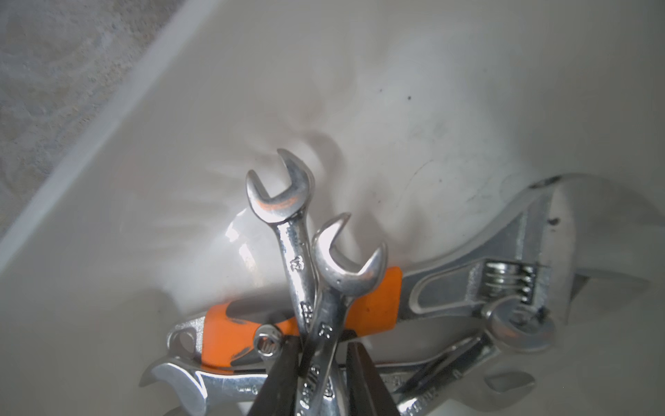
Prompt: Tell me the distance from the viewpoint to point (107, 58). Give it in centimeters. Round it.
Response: 14

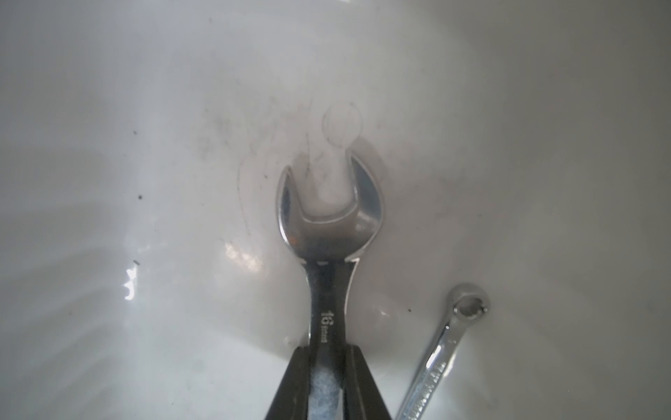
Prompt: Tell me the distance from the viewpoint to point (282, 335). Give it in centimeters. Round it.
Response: 10

